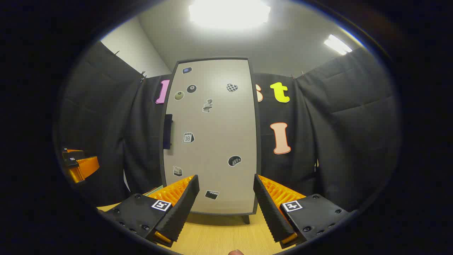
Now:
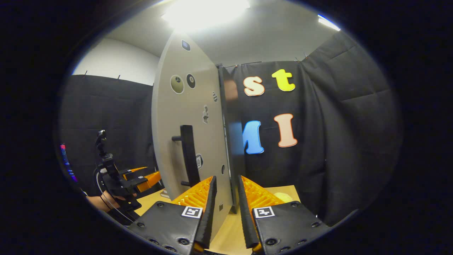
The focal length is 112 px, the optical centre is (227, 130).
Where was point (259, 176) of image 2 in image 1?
hidden
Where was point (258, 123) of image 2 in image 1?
hidden
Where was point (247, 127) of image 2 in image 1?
hidden
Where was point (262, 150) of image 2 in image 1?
hidden
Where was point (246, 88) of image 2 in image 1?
hidden
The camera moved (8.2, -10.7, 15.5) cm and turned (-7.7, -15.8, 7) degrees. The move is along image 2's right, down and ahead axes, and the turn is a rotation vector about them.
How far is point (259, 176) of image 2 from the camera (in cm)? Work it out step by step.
In image 1: hidden, so can't triangulate
Depth by eye ≈ 79.4 cm
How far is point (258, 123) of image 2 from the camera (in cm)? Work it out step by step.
In image 1: hidden, so can't triangulate
Depth by eye ≈ 83.4 cm
